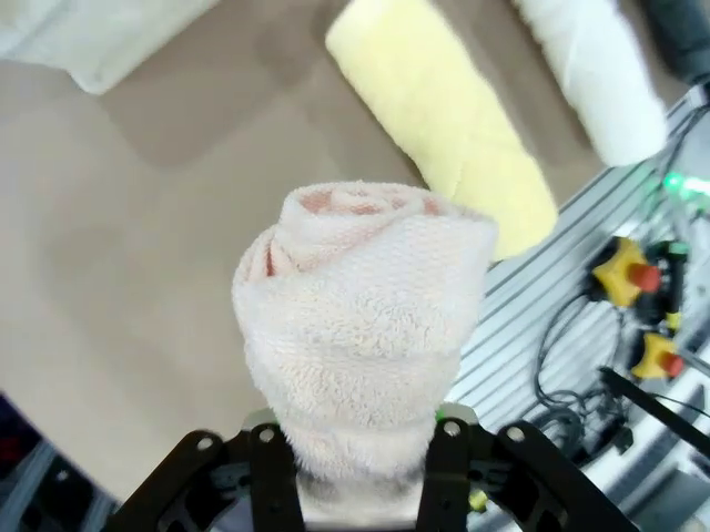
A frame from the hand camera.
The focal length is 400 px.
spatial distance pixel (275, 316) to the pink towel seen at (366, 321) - 0.8 inches.
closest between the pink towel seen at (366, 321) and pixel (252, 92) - The pink towel seen at (366, 321).
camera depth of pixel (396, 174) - 12.6 inches.
